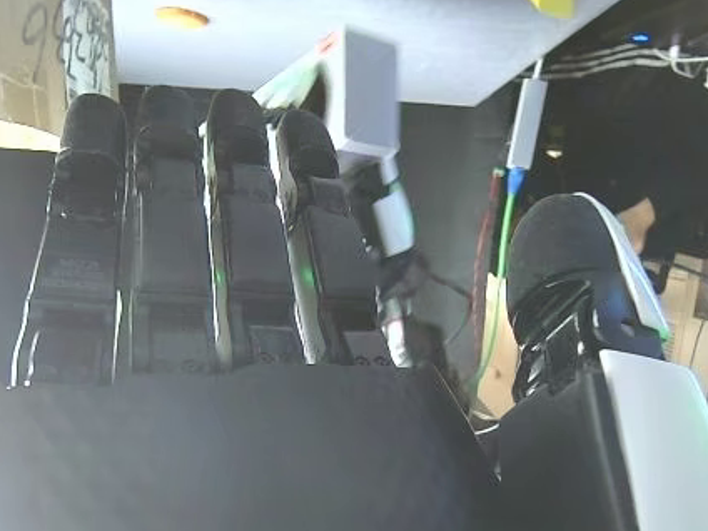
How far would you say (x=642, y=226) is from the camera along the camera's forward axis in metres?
1.546

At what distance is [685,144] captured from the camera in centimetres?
146.6

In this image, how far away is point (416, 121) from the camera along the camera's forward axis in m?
0.906

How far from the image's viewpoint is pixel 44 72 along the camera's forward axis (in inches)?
10.76

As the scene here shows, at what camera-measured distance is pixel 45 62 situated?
10.79 inches

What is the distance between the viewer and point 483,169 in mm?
950

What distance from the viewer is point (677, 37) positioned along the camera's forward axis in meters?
1.044

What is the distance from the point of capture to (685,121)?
145.6cm

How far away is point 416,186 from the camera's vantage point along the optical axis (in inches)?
36.28
